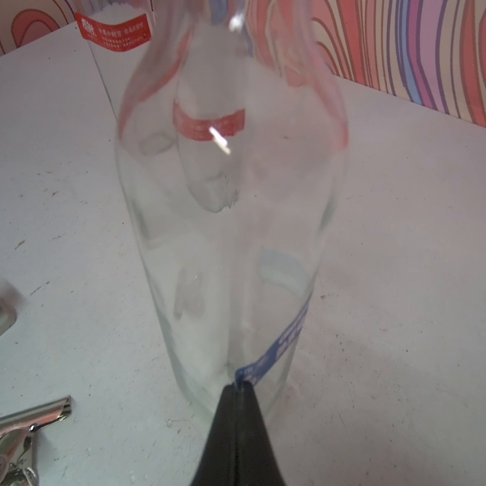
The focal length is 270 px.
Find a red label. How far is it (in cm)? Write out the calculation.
Location: (120, 37)
Edge pixels: (80, 32), (151, 33)
Span in pixels = √((151 - 80)² + (33 - 32)²) = 71 px
Physical span ≈ 6.5 cm
Depth = focal length · physical span / span in pixels = 270 · 6.5 / 71 = 24.7 cm
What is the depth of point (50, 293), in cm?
24.8
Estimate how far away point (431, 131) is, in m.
0.387
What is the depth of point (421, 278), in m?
0.269
